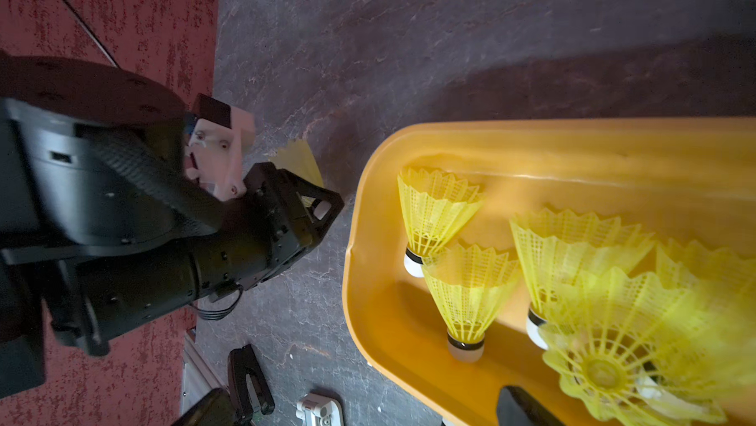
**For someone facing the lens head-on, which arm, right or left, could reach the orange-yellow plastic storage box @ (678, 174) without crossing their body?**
left

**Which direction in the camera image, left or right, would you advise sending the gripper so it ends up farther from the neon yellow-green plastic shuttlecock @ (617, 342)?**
left

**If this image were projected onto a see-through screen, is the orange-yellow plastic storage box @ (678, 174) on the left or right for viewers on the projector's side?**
right

